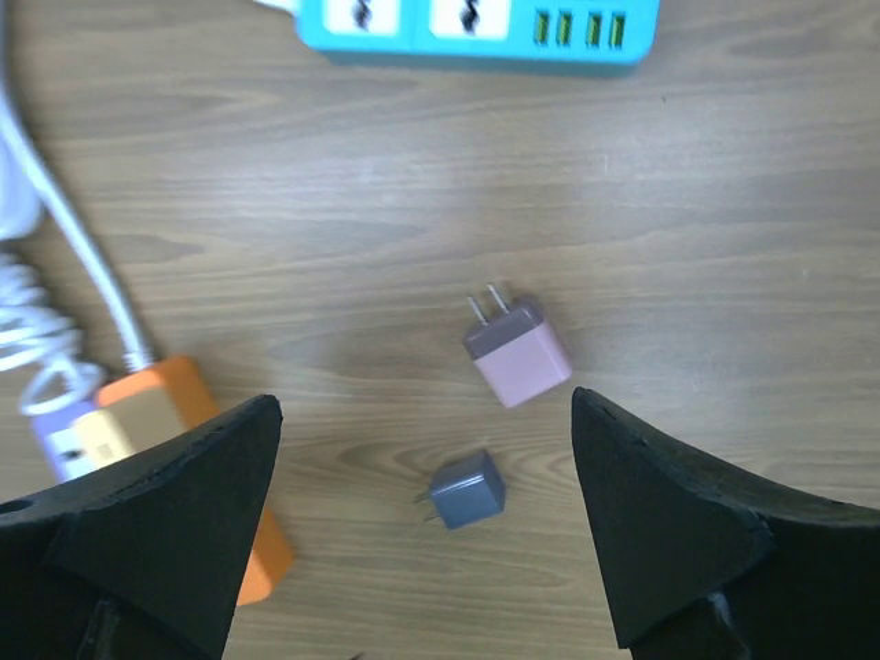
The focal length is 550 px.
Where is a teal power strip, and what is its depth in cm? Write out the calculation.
Location: (557, 33)
Endpoints: (300, 35), (653, 35)
Size in pixels = 653 - 300 = 353 px
Physical size ≈ 15.7 cm
Distance from the camera = focal length · physical size / size in pixels = 550 · 15.7 / 353 = 24.5 cm
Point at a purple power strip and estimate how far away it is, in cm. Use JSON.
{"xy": [62, 450], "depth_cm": 33.1}
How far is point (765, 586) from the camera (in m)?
0.061
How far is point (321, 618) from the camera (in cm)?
36.7
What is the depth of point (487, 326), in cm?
27.3
